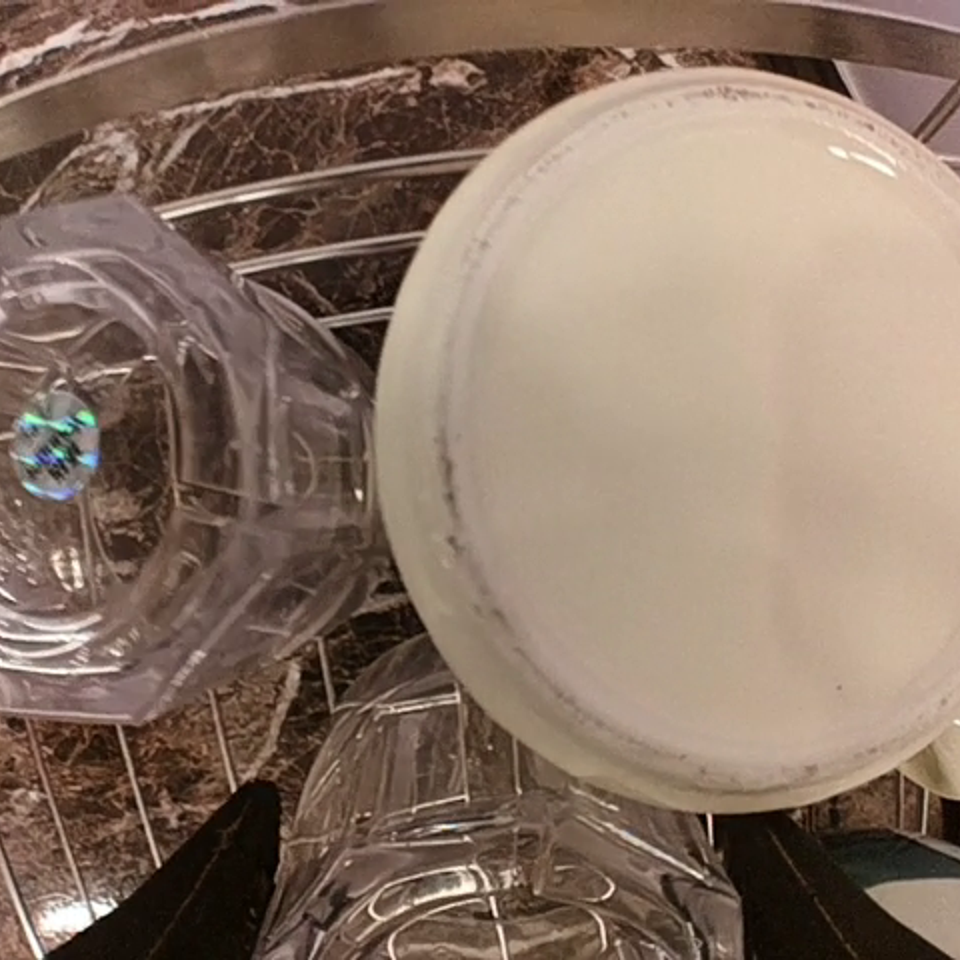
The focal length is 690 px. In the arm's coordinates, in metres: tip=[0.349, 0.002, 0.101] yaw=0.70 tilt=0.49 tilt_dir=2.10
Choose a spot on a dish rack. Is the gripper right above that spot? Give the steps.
Dish rack: at (351, 35)
Where the gripper would land: (505, 829)
Offset right in the picture ≈ -0.021 m
Offset up in the picture ≈ 0.110 m
Picture right, in the arm's axes = (cos(yaw), sin(yaw)) = (cos(0.70), sin(0.70)) = (0.765, 0.644)
Picture up, in the arm's axes = (-sin(yaw), cos(yaw)) = (-0.644, 0.765)
Move = offset right × picture right + offset up × picture up = -0.021 × (0.765, 0.644) + 0.110 × (-0.644, 0.765) = (-0.087, 0.071) m
Goal = tip + move = (0.349, 0.002) + (-0.087, 0.071) = (0.262, 0.073) m
Distance to move = √((-0.087)² + 0.071²) = 0.112 m
Lined up (within 0.02 m)? 0.112 ≥ 0.02, so no
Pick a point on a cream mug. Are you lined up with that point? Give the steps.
Cream mug: at (719, 419)
Where the gripper would land: (505, 829)
Offset right in the picture ≈ 0.022 m
Offset up in the picture ≈ 0.059 m
Picture right, in the arm's axes = (cos(yaw), sin(yaw)) = (cos(0.70), sin(0.70)) = (0.765, 0.644)
Picture up, in the arm's axes = (-sin(yaw), cos(yaw)) = (-0.644, 0.765)
Move = offset right × picture right + offset up × picture up = 0.022 × (0.765, 0.644) + 0.059 × (-0.644, 0.765) = (-0.021, 0.059) m
Goal = tip + move = (0.349, 0.002) + (-0.021, 0.059) = (0.328, 0.061) m
Distance to move = √((-0.021)² + 0.059²) = 0.063 m
Lined up (within 0.02 m)? 0.063 ≥ 0.02, so no
